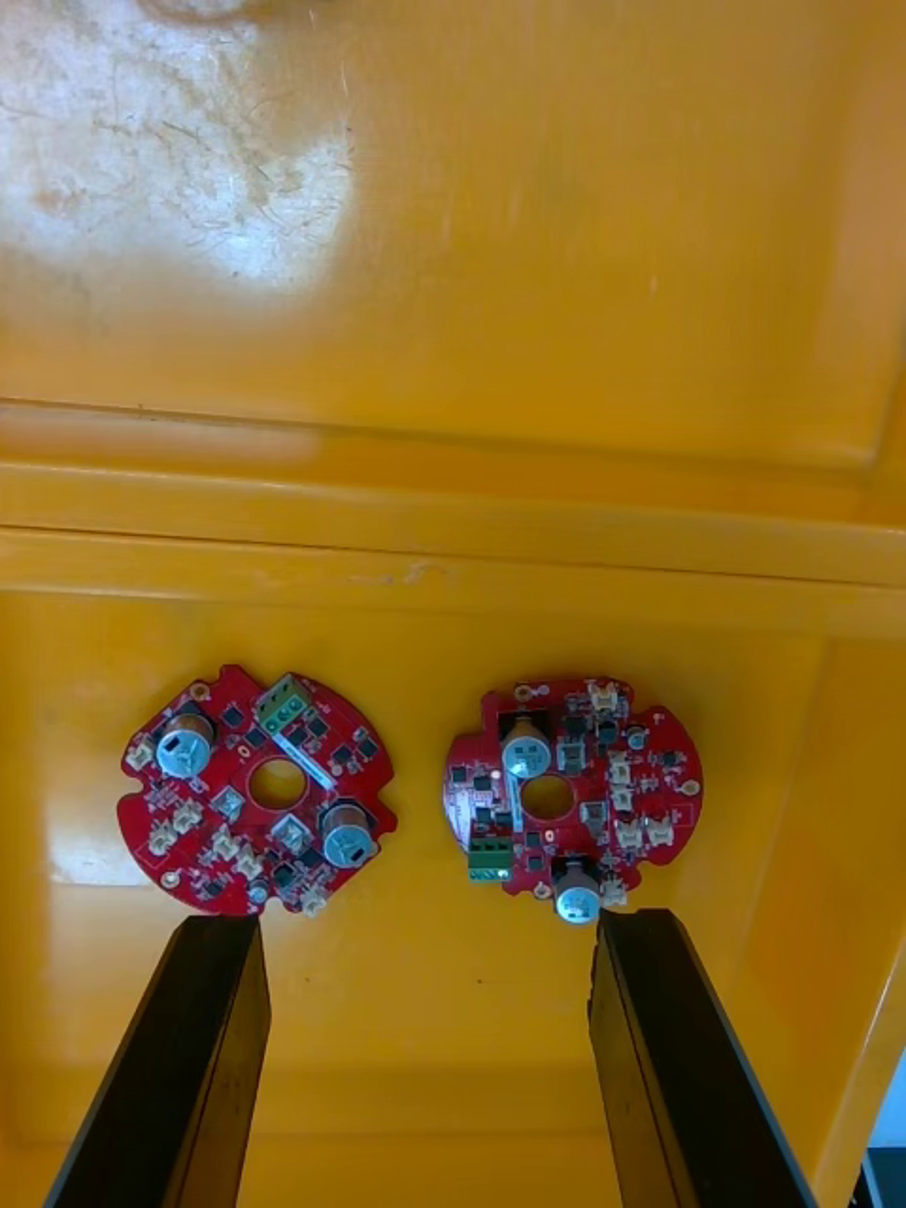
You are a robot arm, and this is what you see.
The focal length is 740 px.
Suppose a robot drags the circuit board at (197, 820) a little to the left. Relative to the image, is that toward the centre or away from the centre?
away from the centre
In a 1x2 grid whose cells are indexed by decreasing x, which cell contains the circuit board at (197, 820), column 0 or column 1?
column 1
